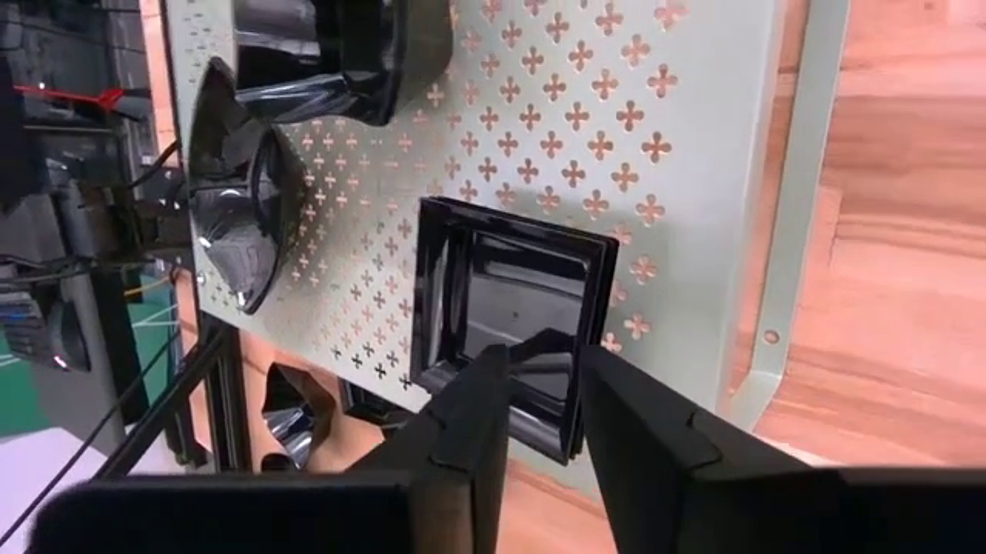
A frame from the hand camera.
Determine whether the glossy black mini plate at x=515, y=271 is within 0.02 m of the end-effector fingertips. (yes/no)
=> no
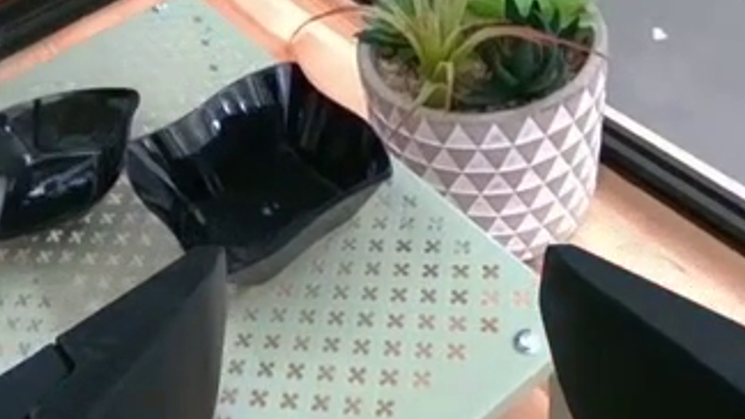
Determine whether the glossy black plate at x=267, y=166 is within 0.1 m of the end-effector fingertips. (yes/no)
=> no
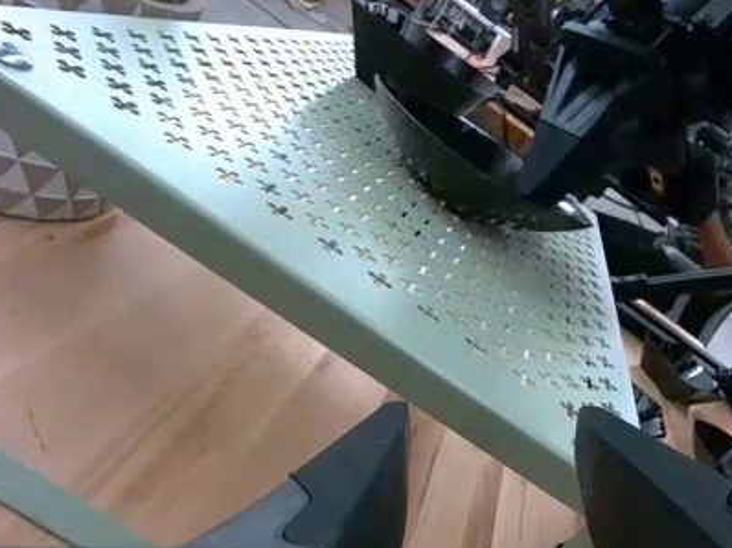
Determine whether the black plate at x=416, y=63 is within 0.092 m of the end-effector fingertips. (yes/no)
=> no
